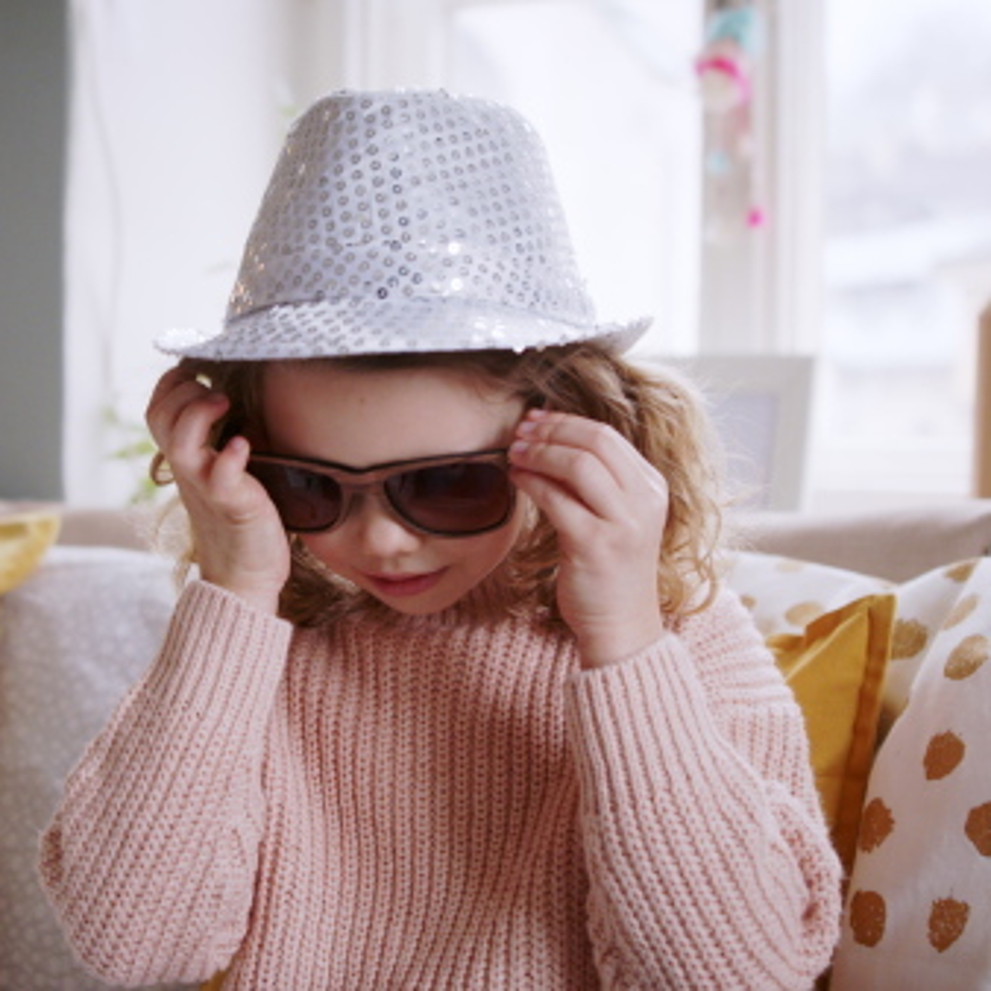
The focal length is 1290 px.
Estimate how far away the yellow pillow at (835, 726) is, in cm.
96.7
